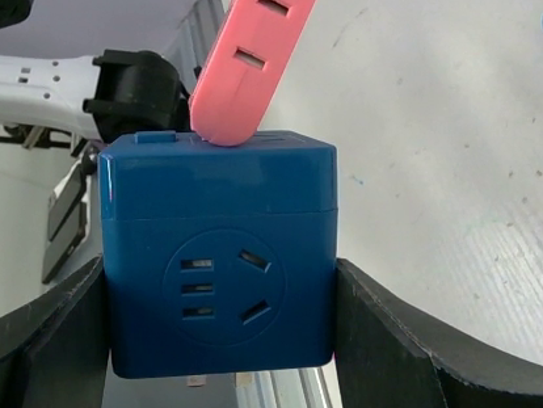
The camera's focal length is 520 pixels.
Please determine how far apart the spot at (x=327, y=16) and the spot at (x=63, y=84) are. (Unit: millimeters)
The spot at (x=63, y=84) lies at a distance from the spot at (x=327, y=16) of about 252 mm.
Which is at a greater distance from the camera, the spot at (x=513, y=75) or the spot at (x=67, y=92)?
When the spot at (x=513, y=75) and the spot at (x=67, y=92) are compared by camera distance, the farther is the spot at (x=67, y=92).
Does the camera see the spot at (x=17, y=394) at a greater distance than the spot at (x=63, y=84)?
nope
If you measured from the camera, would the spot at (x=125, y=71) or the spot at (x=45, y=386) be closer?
Of the spot at (x=125, y=71) and the spot at (x=45, y=386), the lower depth value goes to the spot at (x=45, y=386).
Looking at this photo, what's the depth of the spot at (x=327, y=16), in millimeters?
From the lens, the spot at (x=327, y=16) is about 494 mm away.
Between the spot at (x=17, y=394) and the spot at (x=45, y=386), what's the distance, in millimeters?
The direct distance between the spot at (x=17, y=394) and the spot at (x=45, y=386) works out to 12 mm.
